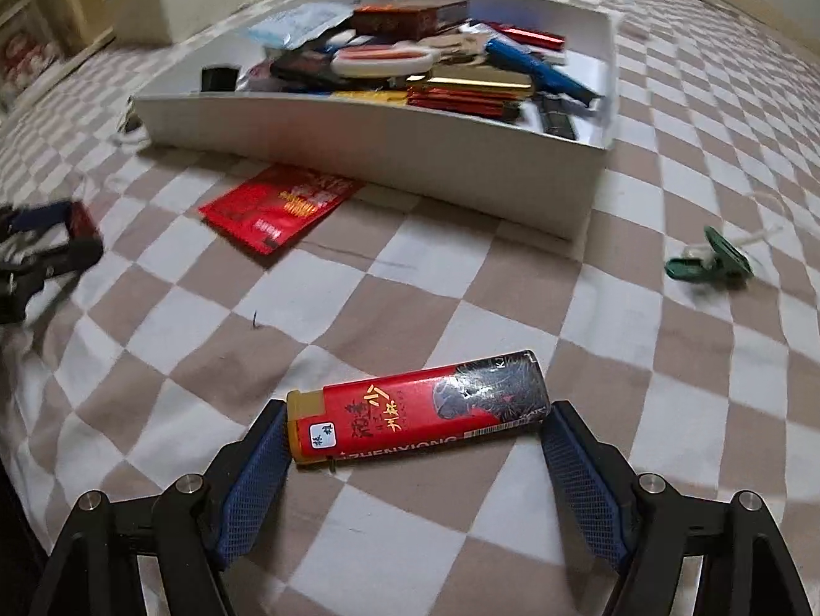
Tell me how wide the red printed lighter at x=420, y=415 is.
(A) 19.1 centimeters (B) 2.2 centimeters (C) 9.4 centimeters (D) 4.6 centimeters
(B)
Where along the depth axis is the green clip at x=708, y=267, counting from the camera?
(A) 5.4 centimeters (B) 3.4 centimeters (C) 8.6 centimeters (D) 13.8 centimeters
(D)
